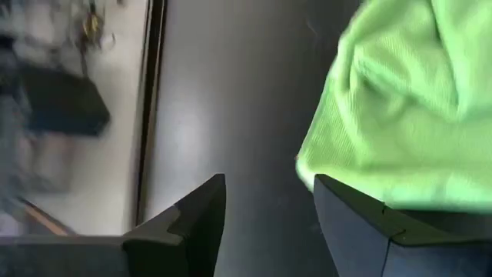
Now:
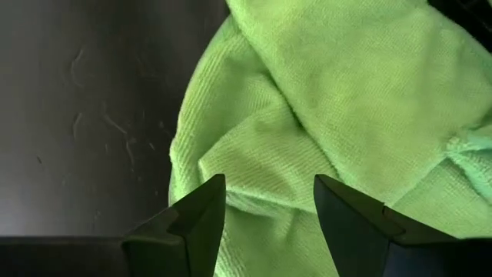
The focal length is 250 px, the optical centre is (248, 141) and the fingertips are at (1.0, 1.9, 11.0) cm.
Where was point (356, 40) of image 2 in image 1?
out of view
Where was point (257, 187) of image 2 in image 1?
[386, 66]
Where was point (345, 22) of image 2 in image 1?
out of view
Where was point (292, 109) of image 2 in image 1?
[437, 25]
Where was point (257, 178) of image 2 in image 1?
[388, 61]
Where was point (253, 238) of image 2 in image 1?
[371, 106]
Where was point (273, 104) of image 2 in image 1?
[420, 17]
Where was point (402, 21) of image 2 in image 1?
out of view
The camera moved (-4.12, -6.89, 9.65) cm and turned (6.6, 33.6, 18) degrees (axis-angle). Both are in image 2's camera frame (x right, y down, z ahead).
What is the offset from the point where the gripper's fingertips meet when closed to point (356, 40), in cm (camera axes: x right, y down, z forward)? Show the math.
Same point in image 1: out of view, so can't triangulate
Depth ≈ 13.9 cm
Right of the camera = (x - centre x) * depth / focal length = (356 - 248) * 13.9 / 250 = 6.0 cm
Down from the camera = (y - centre y) * depth / focal length = (40 - 141) * 13.9 / 250 = -5.6 cm
Offset = (right, down, depth) - fingertips = (6.0, -5.6, 13.9) - (1.0, 1.9, 11.0) = (5.0, -7.5, 2.9) cm
If I closed now, would that point be between the fingertips? no
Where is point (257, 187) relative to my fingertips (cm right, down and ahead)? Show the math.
Same point in image 1: (386, 66)
Lens distortion: small
Corrected for the turn = (386, 66) rotated by (-6.6, -33.6, -18) degrees = (207, 90)
Parallax in y = 90 - 187 = -97 px
Pixels from centre = 90 - 141 = -51 px
Depth = (focal length * move down - pixels from centre * move ahead) / parallax = (250 * (-6.89) - (-51) * 9.65) / (-97) = (-1722.5 - (-492.15)) / (-97) = -1230.35 / (-97) = 12.7 cm
Right of the camera = (x - centre x) * depth / focal length = (257 - 248) * 12.7 / 250 = 0.5 cm
Down from the camera = (y - centre y) * depth / focal length = (187 - 141) * 12.7 / 250 = 2.3 cm
Offset = (right, down, depth) - fingertips = (0.5, 2.3, 12.7) - (1.0, 1.9, 11.0) = (-0.5, 0.4, 1.7) cm
If I closed now, would that point be between the fingertips? maybe
